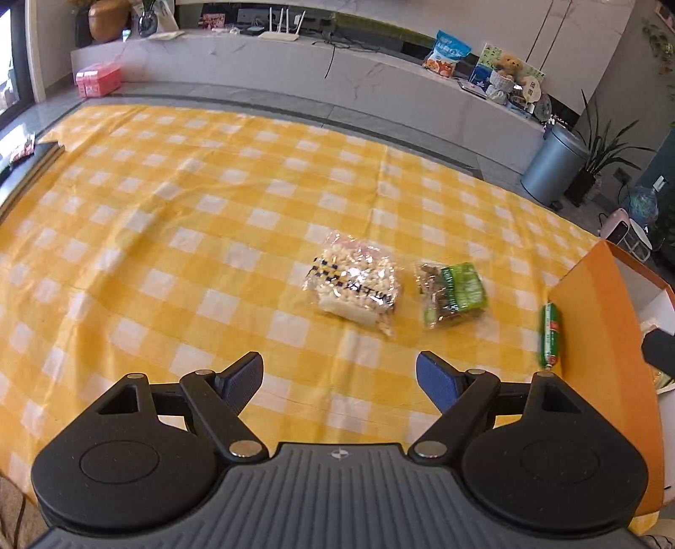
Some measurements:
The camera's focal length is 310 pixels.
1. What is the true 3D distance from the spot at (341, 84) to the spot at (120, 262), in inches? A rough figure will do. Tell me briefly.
Roughly 57 inches.
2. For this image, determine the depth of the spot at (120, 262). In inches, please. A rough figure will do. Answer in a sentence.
The spot at (120, 262) sits about 10 inches away.
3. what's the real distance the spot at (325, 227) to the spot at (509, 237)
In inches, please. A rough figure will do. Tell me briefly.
Approximately 10 inches.
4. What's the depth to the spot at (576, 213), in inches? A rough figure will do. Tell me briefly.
Close to 55 inches.
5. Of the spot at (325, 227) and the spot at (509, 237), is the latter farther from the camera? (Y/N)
Y
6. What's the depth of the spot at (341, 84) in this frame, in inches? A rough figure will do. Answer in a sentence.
It's about 52 inches away.
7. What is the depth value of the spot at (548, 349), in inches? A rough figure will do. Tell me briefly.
11 inches, roughly.
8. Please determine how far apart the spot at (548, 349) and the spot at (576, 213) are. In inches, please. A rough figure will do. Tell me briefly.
About 66 inches.
